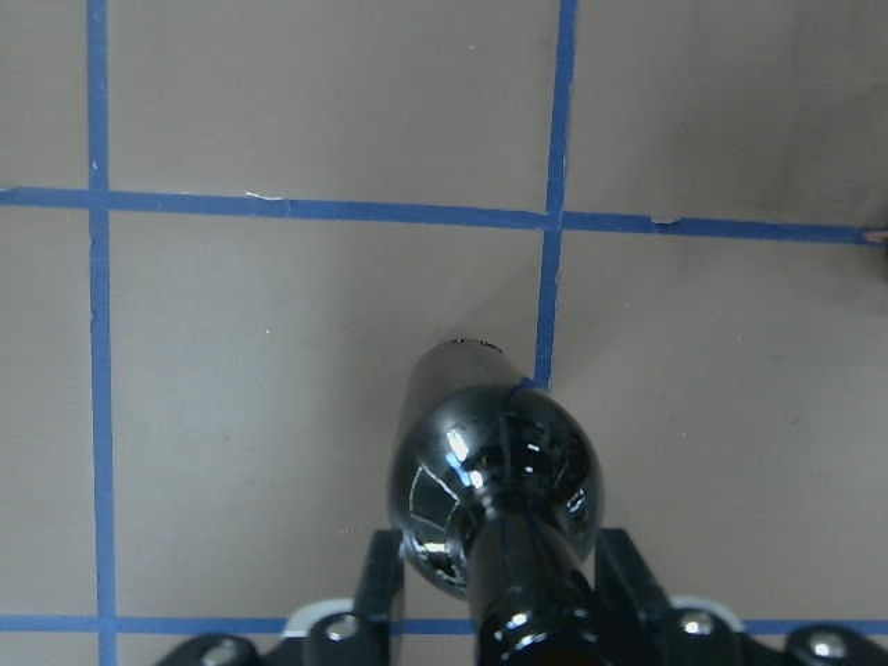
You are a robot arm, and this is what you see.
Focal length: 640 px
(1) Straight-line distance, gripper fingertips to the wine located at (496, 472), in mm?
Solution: 34 mm
